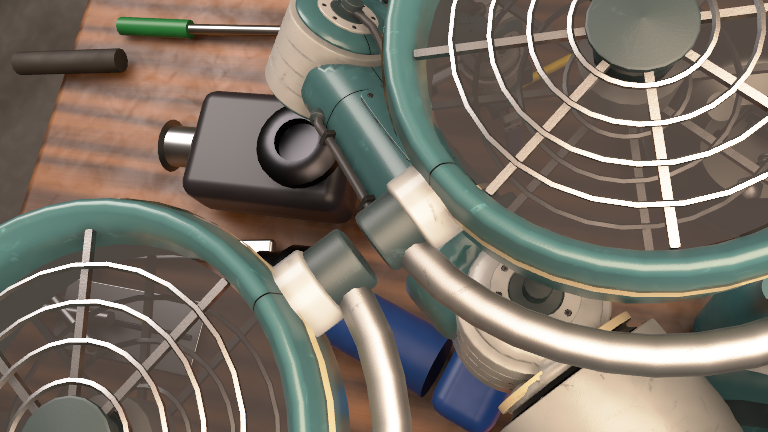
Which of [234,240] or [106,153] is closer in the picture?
[234,240]

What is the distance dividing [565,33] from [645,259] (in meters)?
0.111

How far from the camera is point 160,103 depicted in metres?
1.025

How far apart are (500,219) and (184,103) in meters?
0.825

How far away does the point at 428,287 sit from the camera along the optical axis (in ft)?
1.024

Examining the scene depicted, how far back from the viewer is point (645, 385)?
343 mm

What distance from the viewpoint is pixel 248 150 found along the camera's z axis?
86.6 centimetres

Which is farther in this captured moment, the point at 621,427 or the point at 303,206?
the point at 303,206

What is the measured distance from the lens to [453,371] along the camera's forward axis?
2.382 ft

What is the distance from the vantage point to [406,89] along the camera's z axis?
31.4 centimetres

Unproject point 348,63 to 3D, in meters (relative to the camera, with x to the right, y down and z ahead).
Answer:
(-0.025, -0.105, 0.474)

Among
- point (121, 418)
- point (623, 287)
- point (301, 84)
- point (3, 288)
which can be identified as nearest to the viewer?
point (623, 287)

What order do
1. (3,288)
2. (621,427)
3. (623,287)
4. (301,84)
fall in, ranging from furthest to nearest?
(301,84)
(3,288)
(621,427)
(623,287)

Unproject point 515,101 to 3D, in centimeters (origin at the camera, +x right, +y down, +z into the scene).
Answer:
(5.9, -5.1, 30.6)

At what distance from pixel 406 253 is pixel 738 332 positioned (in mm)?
142

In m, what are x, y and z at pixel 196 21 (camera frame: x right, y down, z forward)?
(-0.288, -0.299, 1.054)

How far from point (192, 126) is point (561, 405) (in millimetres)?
784

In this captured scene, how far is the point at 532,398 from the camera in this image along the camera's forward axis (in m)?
0.370

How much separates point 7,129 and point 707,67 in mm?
2148

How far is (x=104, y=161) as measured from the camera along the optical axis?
1016 mm

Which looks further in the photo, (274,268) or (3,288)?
(3,288)

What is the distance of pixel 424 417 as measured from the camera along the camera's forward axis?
2.672 ft

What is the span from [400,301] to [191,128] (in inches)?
14.26
